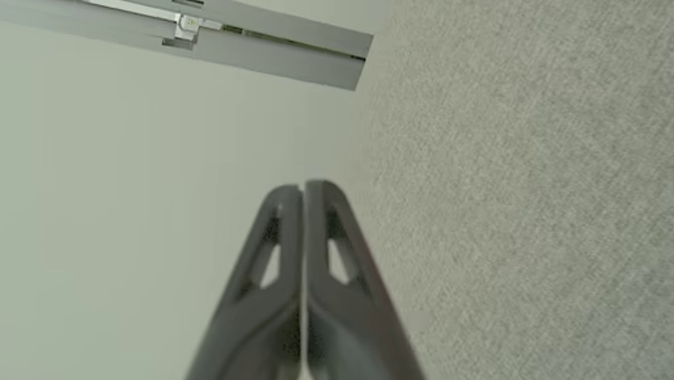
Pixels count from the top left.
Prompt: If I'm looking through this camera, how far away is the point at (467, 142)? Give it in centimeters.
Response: 27.9 cm.

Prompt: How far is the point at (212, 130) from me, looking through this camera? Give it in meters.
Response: 0.813 m.

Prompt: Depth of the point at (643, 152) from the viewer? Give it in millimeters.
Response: 193 mm.

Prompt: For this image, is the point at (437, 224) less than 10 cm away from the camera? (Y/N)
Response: N.

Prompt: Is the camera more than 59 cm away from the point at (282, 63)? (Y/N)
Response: Y.

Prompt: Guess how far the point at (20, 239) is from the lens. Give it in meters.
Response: 0.856 m.

